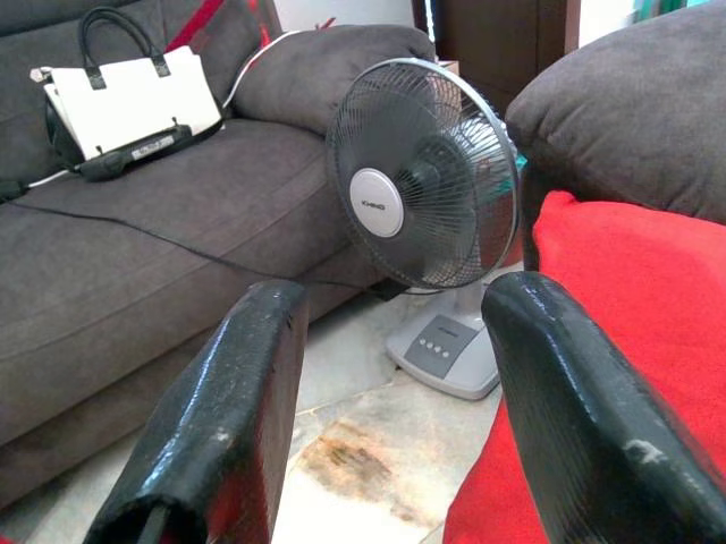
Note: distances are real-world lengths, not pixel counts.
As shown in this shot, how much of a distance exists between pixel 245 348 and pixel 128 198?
2.590 ft

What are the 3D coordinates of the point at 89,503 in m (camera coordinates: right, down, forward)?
(-0.493, 0.420, 0.823)

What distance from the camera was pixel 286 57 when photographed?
3.192 ft

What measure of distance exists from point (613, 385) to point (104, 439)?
93.3 centimetres

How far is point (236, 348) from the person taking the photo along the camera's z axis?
68 millimetres

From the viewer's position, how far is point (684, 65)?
15.24 inches

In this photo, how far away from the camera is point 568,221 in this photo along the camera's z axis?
40.4cm

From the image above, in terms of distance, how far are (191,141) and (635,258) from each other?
80.9 cm

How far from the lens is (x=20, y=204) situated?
32.31 inches

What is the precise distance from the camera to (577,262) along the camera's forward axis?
0.382 metres

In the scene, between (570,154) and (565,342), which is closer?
(565,342)

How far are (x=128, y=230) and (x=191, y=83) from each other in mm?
421

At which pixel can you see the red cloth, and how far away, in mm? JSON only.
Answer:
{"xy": [658, 295], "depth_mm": 333}

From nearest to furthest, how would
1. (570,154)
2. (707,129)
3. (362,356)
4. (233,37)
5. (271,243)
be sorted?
(707,129)
(570,154)
(271,243)
(362,356)
(233,37)

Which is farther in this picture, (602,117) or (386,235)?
(386,235)

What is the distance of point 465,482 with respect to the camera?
46.6cm

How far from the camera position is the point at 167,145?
86.1 cm

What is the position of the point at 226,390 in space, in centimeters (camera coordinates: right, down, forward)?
(-1.8, 1.6, 6.0)
